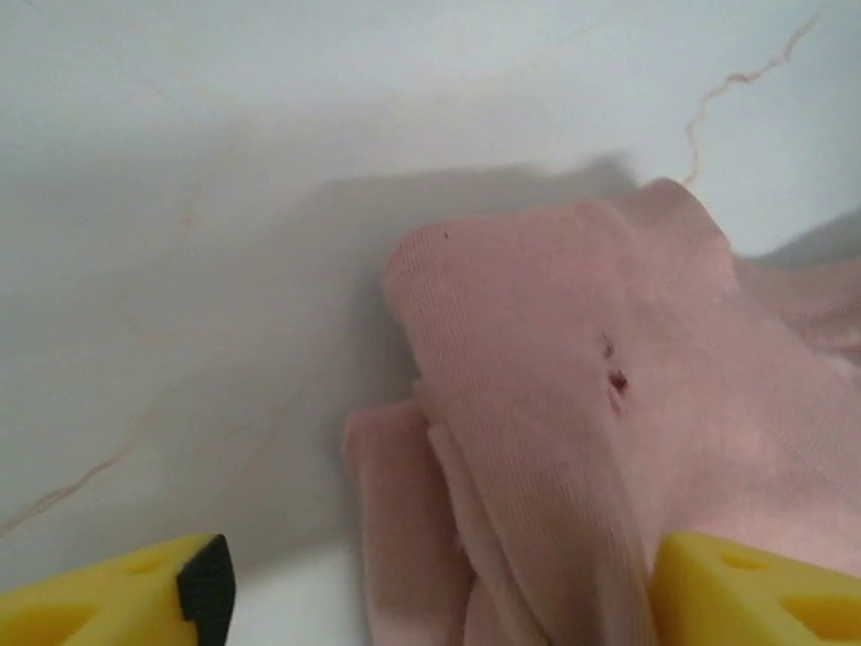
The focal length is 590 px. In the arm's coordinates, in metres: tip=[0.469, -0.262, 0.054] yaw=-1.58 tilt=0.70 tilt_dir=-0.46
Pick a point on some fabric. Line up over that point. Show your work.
Fabric: at (549, 458)
Where the gripper would land: (404, 544)
Offset right in the picture ≈ 0.015 m
Offset up in the picture ≈ 0.016 m
Picture right, in the arm's axes = (cos(yaw), sin(yaw)) = (cos(-1.58), sin(-1.58)) = (-0.009, -1.000)
Picture up, in the arm's axes = (-sin(yaw), cos(yaw)) = (1.000, -0.009)
Move = offset right × picture right + offset up × picture up = 0.015 × (-0.009, -1.000) + 0.016 × (1.000, -0.009) = (0.016, -0.015) m
Target = tip + move = (0.469, -0.262) + (0.016, -0.015) = (0.485, -0.277) m
Length of the move = √(0.016² + (-0.015)²) = 0.022 m
Lined up before moving (within 0.02 m)? 0.022 ≥ 0.02, so no
